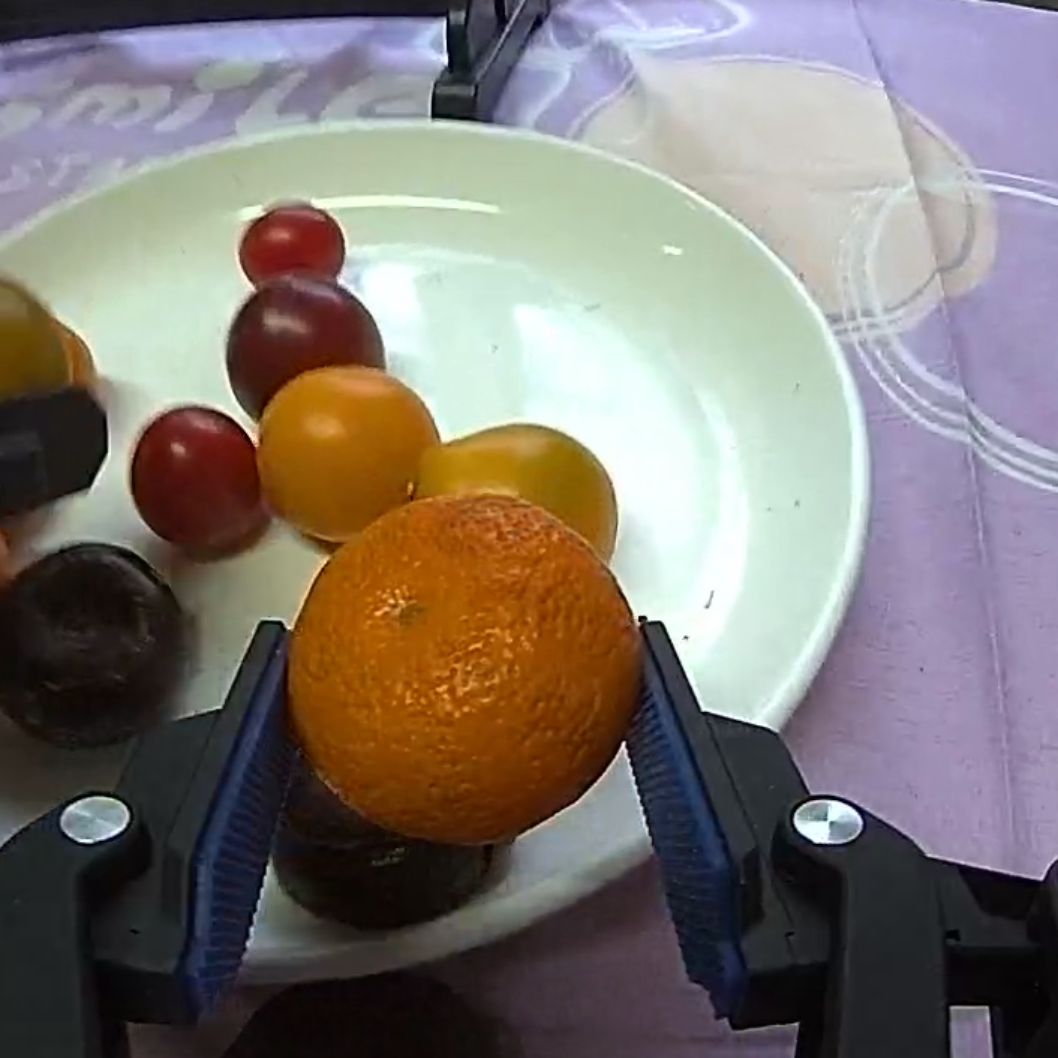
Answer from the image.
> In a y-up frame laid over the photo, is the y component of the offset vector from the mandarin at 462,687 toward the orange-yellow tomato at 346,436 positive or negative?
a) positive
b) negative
a
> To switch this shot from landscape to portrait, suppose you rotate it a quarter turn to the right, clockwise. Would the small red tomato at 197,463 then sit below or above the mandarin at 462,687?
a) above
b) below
a
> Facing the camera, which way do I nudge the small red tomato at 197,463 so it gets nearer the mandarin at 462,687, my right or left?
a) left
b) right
a
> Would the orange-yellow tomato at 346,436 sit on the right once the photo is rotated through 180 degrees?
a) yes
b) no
a
